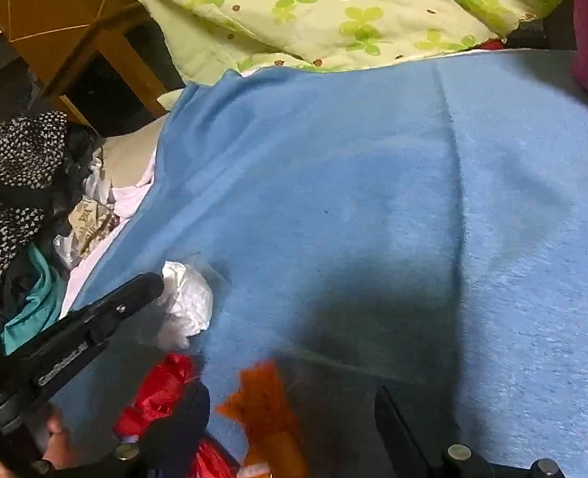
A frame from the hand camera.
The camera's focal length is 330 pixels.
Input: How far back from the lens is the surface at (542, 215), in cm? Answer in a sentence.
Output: From where the picture was taken, the surface at (542, 215) is about 16.0 centimeters away.
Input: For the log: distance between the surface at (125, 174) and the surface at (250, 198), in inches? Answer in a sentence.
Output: The distance separating the surface at (125, 174) and the surface at (250, 198) is roughly 20.0 inches.
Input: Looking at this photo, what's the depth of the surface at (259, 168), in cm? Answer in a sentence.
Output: The surface at (259, 168) is at a depth of 39.0 centimeters.
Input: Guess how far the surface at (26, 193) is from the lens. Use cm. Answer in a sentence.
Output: In this image, the depth of the surface at (26, 193) is roughly 58.0 centimeters.
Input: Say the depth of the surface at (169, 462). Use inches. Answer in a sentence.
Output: Relative to the camera, the surface at (169, 462) sits at a depth of 2.6 inches.
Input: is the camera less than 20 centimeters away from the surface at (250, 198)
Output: No
